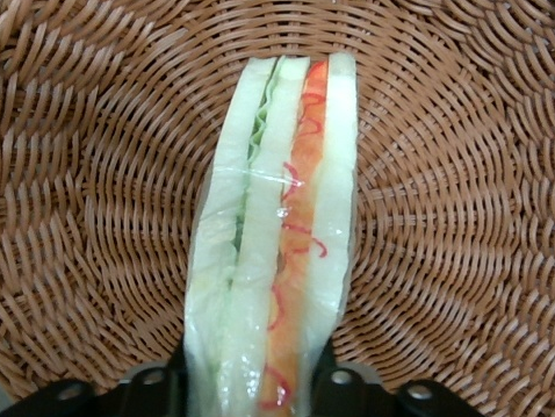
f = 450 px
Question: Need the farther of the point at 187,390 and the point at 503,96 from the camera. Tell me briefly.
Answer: That's the point at 503,96.

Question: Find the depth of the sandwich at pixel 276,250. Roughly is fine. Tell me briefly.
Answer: The depth is 142 mm.

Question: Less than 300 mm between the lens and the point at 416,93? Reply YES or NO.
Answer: YES.

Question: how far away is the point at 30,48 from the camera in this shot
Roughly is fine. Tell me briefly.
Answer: Somewhere near 181 mm.

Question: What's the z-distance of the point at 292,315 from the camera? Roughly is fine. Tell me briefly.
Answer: Maybe 133 mm.

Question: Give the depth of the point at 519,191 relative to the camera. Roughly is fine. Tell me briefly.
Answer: It's roughly 211 mm from the lens.

